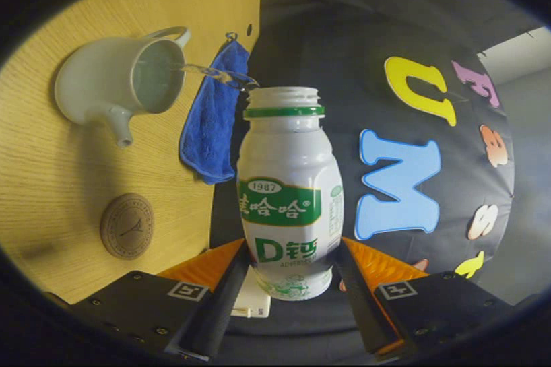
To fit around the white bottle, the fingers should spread 5.3 cm.
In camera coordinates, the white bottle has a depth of 8.8 cm.
